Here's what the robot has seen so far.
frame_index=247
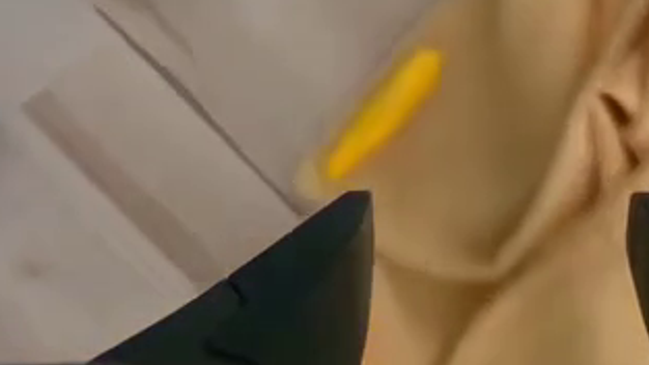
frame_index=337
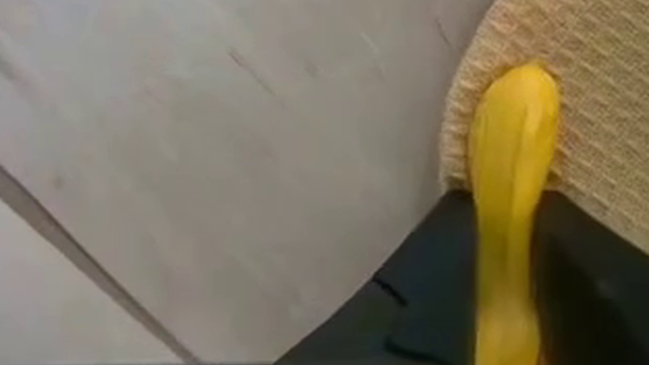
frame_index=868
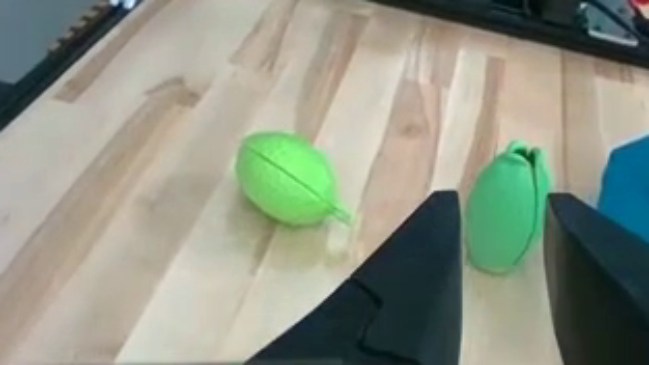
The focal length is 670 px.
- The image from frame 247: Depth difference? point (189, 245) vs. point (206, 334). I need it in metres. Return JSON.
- {"value_m": 0.200}
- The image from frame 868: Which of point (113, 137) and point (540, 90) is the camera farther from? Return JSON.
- {"value": "point (540, 90)"}
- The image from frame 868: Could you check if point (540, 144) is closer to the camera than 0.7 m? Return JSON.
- {"value": true}
